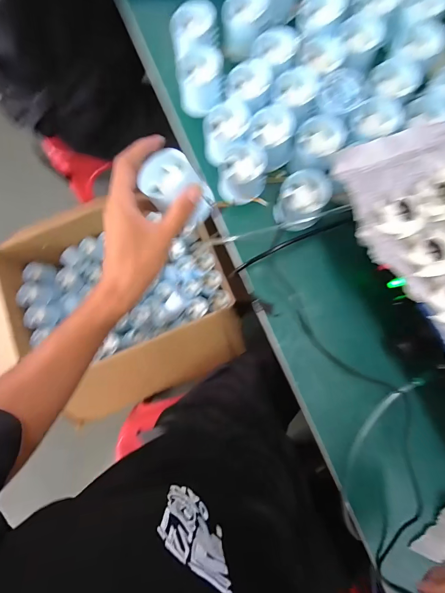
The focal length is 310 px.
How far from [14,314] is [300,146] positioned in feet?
2.36

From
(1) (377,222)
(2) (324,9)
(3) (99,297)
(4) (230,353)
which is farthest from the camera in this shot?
(4) (230,353)

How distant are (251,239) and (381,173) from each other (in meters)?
0.16

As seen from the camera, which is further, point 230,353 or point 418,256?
point 230,353

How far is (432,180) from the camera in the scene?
11.69 inches

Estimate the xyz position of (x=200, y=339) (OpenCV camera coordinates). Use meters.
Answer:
(-0.054, 0.104, 0.748)

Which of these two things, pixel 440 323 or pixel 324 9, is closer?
pixel 440 323

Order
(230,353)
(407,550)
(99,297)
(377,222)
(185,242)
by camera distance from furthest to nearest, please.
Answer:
1. (185,242)
2. (230,353)
3. (407,550)
4. (377,222)
5. (99,297)

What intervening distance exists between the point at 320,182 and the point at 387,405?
26.6 centimetres

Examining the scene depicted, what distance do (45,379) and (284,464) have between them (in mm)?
360

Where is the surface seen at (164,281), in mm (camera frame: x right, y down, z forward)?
(-167, -44, 878)

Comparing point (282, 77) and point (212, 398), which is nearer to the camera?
point (282, 77)

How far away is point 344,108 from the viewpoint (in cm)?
36.3

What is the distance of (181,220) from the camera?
0.909 feet

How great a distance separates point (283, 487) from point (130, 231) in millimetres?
413

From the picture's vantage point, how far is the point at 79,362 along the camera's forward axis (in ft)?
0.92

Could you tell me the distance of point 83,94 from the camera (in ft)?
1.82

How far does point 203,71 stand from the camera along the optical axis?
39.4cm

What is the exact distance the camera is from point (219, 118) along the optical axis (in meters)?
0.38

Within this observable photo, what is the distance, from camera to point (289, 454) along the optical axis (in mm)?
469

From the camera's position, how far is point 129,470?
1.306 feet

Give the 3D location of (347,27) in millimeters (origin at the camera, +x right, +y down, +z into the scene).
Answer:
(160, -343, 390)

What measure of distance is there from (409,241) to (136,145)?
0.27 m
